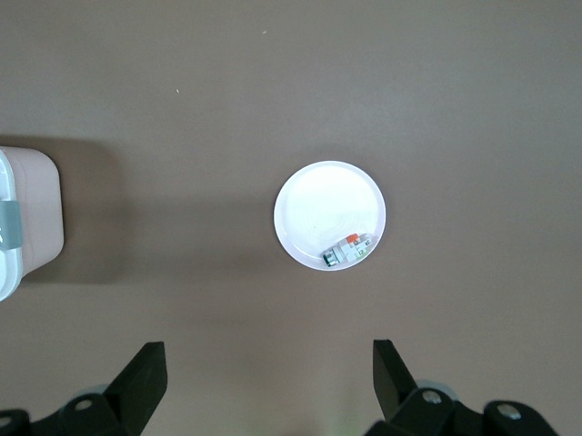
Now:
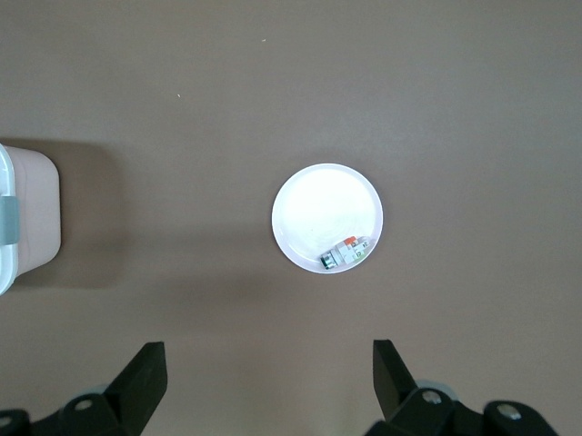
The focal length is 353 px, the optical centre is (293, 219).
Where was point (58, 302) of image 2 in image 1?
[64, 298]
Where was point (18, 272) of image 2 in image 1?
[23, 273]
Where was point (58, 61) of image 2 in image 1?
[53, 55]
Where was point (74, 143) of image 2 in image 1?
[72, 141]
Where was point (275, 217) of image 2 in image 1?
[278, 215]
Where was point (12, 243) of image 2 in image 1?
[15, 247]
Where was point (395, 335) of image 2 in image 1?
[396, 333]
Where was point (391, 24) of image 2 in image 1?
[397, 15]
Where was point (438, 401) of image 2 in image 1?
on the gripper
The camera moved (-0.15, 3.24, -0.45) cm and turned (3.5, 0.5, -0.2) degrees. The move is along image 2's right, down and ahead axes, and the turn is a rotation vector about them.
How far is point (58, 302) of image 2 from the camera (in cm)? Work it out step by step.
Same point in image 1: (64, 298)
Lens distortion: small
Corrected for the turn = (64, 298) rotated by (-3.5, -0.5, 0.2) degrees = (56, 321)
Parallax in y = 321 − 302 = 19 px
Pixels from centre = 321 − 219 = 102 px
Depth = (focal length × move down − pixels from centre × move ahead) / parallax = (353 × 3.24 − 102 × (-0.45)) / 19 = (1143.72 − (-45.9)) / 19 = 1189.62 / 19 = 62.6 cm
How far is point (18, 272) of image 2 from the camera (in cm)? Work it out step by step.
Same point in image 1: (23, 273)
Lens distortion: small
Corrected for the turn = (23, 273) rotated by (-3.5, -0.5, 0.2) degrees = (15, 295)
Parallax in y = 295 − 272 = 23 px
Pixels from centre = 295 − 219 = 76 px
Depth = (focal length × move down − pixels from centre × move ahead) / parallax = (353 × 3.24 − 76 × (-0.45)) / 23 = (1143.72 − (-34.2)) / 23 = 1177.92 / 23 = 51.2 cm
